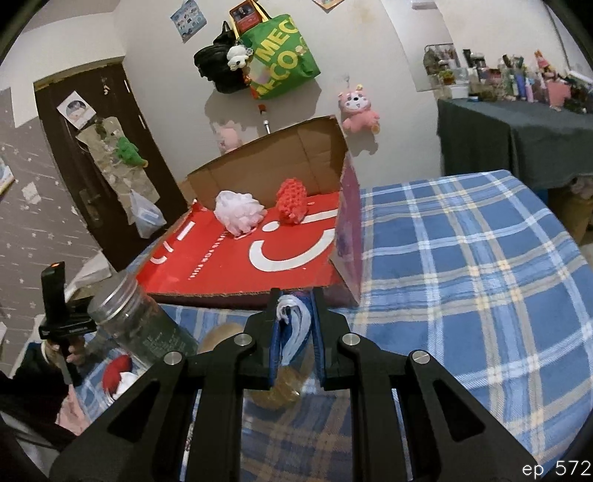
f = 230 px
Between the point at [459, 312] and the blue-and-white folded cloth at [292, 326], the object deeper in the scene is the point at [459, 312].
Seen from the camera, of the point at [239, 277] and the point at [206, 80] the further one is the point at [206, 80].
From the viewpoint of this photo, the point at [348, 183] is 279 mm away.
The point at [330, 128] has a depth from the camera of 344 mm.
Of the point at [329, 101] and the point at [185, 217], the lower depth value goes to the point at [185, 217].
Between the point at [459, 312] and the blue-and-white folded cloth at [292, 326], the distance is 146 mm.
